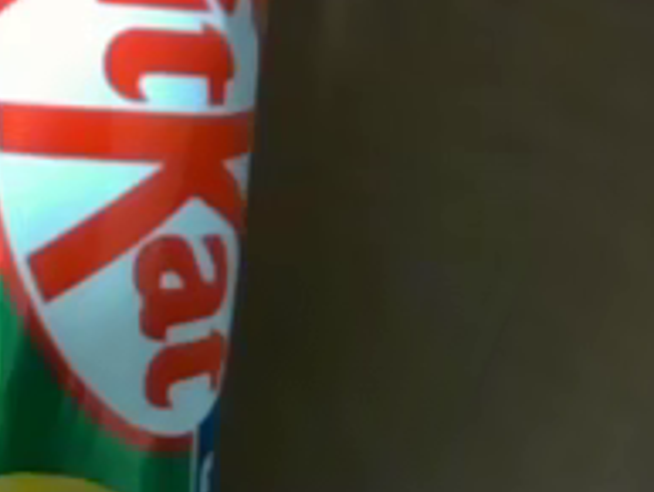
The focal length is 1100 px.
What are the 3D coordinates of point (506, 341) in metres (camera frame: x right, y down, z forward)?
(0.015, 0.008, 0.102)

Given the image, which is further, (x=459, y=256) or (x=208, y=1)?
(x=459, y=256)

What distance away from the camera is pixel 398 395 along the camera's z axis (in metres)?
0.10

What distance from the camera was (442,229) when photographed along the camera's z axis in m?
0.10

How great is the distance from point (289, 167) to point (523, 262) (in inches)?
0.86

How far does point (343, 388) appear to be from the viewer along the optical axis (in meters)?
0.10

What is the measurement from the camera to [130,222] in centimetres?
6.3

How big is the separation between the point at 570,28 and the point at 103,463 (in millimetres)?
55

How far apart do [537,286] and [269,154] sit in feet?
0.09

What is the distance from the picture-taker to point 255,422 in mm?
99

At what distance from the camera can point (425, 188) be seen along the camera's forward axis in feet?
0.32

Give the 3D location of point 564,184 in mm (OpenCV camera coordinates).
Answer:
(19, -5, 100)

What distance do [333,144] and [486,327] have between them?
2.1 cm

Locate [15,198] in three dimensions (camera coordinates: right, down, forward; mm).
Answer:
(-18, -3, 62)

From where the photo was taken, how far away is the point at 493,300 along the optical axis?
10.1 cm

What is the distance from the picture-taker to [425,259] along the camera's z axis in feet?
0.33

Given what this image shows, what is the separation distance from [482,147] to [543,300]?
0.048ft

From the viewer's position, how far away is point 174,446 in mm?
68
